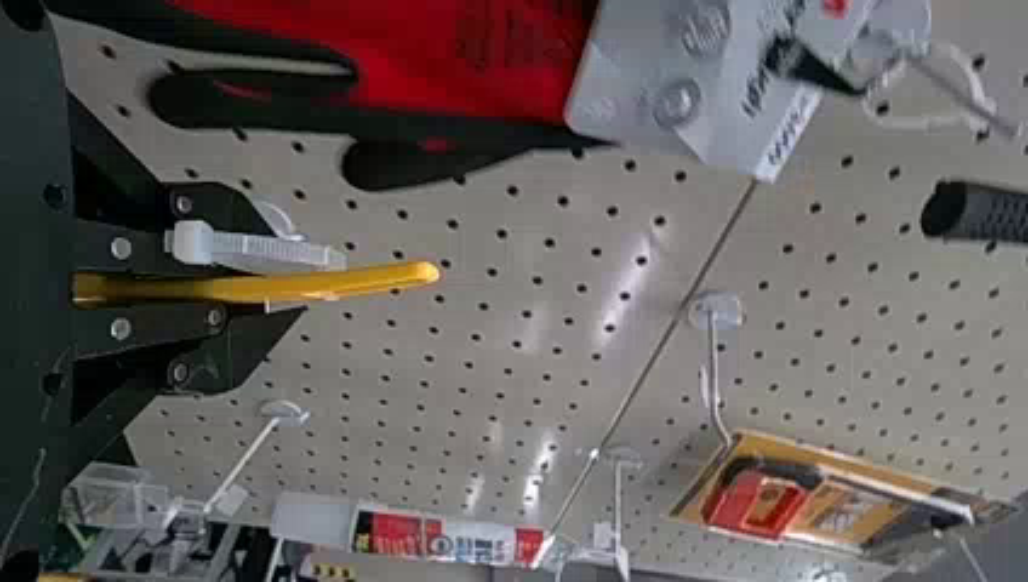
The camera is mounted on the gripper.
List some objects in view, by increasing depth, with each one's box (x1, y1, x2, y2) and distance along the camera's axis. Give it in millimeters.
1. red black work glove: [46, 0, 599, 192]; 149 mm
2. black tool handle: [764, 36, 870, 97]; 161 mm
3. black tool handle: [921, 182, 1028, 242]; 217 mm
4. metal pegboard hook: [689, 291, 744, 446]; 338 mm
5. black tool handle: [720, 456, 824, 492]; 413 mm
6. metal pegboard hook: [204, 400, 310, 514]; 414 mm
7. yellow red packaged tool: [672, 432, 1016, 565]; 420 mm
8. metal pegboard hook: [599, 446, 642, 553]; 453 mm

